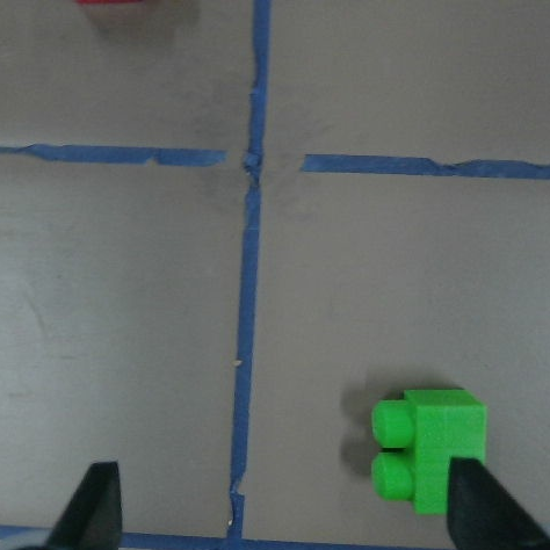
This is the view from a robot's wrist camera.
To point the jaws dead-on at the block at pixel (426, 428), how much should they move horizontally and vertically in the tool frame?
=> Shift 8.7cm to the right and 3.6cm down.
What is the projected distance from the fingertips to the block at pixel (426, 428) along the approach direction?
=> 12.9cm along the approach axis.
